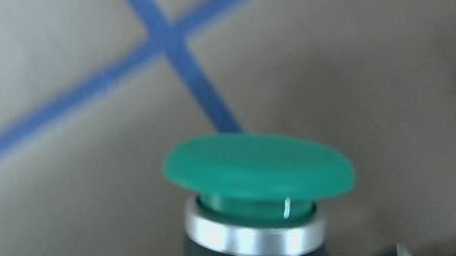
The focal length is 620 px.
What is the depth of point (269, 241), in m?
0.133
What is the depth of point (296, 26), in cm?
25.6
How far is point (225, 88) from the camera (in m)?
0.267
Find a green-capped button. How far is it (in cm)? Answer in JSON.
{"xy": [254, 179], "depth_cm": 13.5}
